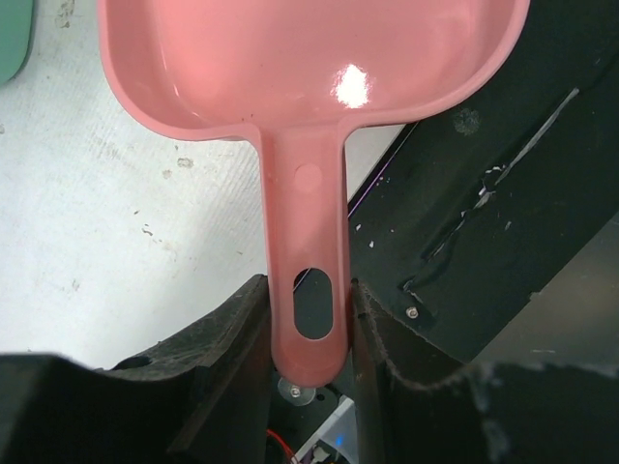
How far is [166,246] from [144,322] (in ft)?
0.230

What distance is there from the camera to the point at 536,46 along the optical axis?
0.237 metres

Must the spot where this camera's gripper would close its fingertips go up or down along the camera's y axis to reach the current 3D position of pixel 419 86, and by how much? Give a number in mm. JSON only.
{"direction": "up", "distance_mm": 71}

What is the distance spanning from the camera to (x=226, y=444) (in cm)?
7.3

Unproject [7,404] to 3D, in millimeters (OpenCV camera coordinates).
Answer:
(-23, 13, 32)

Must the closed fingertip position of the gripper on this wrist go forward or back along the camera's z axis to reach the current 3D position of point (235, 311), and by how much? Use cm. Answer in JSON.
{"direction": "back", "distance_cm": 4.4}

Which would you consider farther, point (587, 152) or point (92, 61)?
point (92, 61)

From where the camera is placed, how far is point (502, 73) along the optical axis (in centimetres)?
24.5

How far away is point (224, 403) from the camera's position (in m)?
0.071

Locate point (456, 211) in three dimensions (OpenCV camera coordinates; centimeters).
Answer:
(9.6, -1.4, 26.9)

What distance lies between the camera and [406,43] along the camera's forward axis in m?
0.150

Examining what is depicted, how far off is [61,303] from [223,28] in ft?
0.938

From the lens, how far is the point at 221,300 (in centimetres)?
32.0

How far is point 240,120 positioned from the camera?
16.5 centimetres

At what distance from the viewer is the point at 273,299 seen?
127mm

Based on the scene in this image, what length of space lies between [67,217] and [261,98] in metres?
0.234

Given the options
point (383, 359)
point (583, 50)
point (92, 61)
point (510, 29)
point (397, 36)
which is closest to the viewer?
point (383, 359)

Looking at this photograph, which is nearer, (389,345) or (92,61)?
(389,345)

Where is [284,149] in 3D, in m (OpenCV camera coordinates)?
(-0.008, -0.026, 0.134)

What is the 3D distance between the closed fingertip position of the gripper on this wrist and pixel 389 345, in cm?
6.8

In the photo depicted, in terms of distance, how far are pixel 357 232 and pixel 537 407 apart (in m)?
0.257

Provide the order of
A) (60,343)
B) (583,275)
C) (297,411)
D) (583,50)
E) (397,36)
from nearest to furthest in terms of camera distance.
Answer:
(397,36), (583,50), (583,275), (297,411), (60,343)

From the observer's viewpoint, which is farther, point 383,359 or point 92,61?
point 92,61

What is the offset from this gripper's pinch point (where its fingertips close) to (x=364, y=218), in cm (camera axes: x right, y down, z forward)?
(3.6, -2.8, 13.4)

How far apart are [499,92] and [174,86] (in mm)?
187

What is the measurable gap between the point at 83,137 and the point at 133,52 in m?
0.178

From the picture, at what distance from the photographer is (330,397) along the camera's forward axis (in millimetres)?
322
